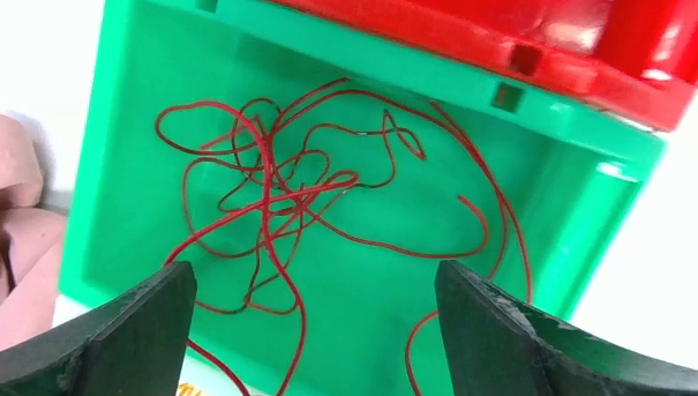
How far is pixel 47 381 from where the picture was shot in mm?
66

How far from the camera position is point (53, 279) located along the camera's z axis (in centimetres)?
21.7

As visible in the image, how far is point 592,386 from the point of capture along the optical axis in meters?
0.07

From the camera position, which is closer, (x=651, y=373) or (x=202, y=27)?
(x=651, y=373)

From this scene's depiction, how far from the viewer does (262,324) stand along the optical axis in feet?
0.60

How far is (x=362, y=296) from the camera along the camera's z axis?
22.8 cm

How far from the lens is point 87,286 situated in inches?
6.85

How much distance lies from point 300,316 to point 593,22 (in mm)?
156

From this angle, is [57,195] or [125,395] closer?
[125,395]

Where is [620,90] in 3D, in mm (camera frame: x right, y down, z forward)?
(70, -28, 134)

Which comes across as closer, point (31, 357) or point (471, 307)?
point (31, 357)

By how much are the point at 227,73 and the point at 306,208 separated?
0.07 meters

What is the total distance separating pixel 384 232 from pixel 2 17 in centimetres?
22.6

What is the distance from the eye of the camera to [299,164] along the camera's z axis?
0.23m

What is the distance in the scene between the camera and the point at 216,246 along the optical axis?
223 mm

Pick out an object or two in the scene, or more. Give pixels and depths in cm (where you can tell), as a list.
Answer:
- red cable (285, 199)
- green bin (135, 101): 16.6 cm

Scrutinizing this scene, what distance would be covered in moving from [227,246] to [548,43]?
0.516ft

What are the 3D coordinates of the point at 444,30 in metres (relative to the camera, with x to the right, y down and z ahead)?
(0.024, -0.043, 0.129)
